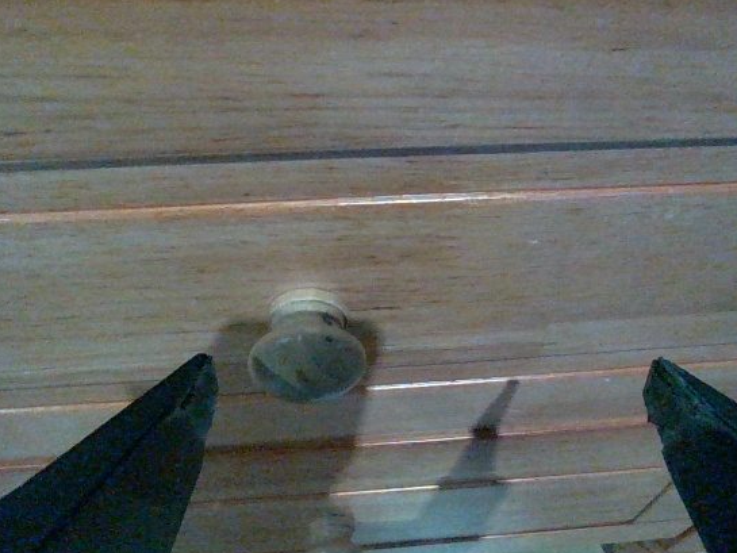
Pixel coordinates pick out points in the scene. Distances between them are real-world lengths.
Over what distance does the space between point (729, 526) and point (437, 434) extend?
93 millimetres

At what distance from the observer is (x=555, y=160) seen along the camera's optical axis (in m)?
0.095

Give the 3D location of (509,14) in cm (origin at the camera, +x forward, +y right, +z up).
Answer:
(7.5, 2.0, 3.7)

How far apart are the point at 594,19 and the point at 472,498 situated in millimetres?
178

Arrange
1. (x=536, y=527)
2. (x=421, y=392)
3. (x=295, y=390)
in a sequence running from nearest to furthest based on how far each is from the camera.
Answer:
(x=295, y=390) → (x=421, y=392) → (x=536, y=527)

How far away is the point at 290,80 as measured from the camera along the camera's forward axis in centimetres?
8.0

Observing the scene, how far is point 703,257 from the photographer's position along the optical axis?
0.379 ft

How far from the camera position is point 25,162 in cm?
8.6

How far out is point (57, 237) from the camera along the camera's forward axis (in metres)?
0.097

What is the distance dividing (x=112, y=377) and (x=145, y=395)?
0.167 feet

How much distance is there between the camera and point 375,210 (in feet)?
0.325

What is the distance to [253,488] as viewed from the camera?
0.182 meters

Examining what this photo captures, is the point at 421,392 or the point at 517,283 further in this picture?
the point at 421,392

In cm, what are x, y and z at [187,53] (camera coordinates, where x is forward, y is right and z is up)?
(7.6, -2.6, 3.2)

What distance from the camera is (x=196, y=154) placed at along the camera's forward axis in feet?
0.287

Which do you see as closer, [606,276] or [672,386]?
[672,386]

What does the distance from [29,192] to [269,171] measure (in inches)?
1.58

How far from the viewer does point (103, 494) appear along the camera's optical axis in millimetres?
69

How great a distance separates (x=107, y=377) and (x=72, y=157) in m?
0.063

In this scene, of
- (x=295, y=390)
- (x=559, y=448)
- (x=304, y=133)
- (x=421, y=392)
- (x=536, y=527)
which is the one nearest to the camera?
(x=304, y=133)

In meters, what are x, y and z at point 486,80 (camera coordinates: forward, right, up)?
(0.082, 0.018, 0.030)

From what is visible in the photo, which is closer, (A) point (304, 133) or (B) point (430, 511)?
(A) point (304, 133)

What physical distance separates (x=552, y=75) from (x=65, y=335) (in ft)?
0.358
